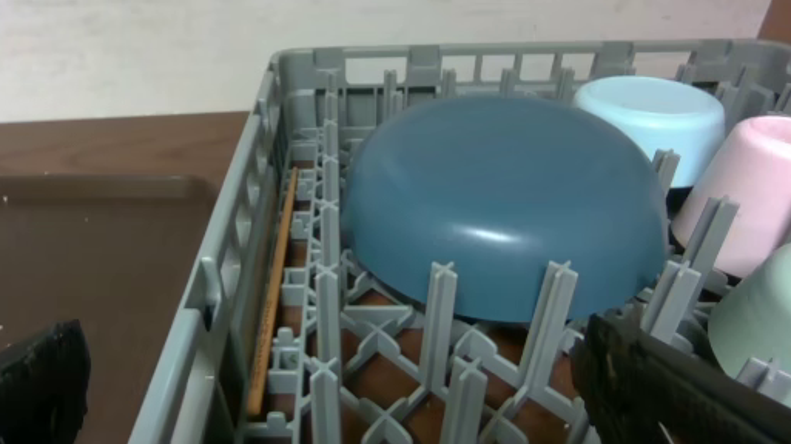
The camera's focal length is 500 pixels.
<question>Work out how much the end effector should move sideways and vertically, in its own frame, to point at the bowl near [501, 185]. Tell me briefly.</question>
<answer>Go 9.5 cm to the right and 4.5 cm down.</answer>
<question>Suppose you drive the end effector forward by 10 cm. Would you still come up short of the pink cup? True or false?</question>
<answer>True.</answer>
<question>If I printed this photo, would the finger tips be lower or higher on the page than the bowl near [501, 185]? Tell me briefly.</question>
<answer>The finger tips are lower in the photo.</answer>
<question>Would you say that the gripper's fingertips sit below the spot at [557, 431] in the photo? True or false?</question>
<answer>False.</answer>
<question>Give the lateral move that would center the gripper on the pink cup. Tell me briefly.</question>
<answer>Close to 25.0 cm to the right.</answer>
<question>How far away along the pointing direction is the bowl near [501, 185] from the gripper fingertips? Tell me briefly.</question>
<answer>About 17.2 cm along the axis.</answer>
